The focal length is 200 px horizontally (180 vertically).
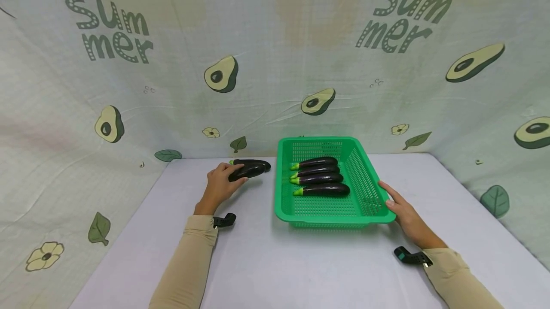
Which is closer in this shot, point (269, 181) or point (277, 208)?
point (277, 208)

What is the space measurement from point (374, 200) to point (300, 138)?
316 mm

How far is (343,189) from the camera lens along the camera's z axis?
57.5cm

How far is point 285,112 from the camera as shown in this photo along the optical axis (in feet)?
1.950

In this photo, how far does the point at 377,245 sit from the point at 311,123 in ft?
1.344

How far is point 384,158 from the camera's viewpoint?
2.335ft

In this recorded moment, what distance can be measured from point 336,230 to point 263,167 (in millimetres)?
275

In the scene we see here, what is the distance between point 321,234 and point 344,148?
12.77 inches

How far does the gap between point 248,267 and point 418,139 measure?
70.0 centimetres

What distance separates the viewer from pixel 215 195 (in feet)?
1.642

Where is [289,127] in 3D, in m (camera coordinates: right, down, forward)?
(0.050, -0.101, 0.650)

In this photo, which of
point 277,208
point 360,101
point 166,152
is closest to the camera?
point 277,208

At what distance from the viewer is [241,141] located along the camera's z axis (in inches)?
27.63

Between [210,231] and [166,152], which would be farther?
[166,152]

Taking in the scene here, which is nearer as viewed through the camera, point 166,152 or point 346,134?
point 346,134

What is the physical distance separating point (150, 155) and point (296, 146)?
507 mm

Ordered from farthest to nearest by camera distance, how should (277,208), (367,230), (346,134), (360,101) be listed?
(346,134)
(360,101)
(367,230)
(277,208)

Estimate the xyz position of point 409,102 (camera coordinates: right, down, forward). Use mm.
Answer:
(392, -168, 568)

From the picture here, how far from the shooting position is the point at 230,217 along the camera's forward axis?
510 millimetres

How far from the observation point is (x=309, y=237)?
50.4cm

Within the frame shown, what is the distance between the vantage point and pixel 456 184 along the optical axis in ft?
2.031

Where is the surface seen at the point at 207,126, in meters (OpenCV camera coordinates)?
(-0.219, -0.103, 0.647)

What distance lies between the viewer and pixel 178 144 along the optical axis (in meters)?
0.727
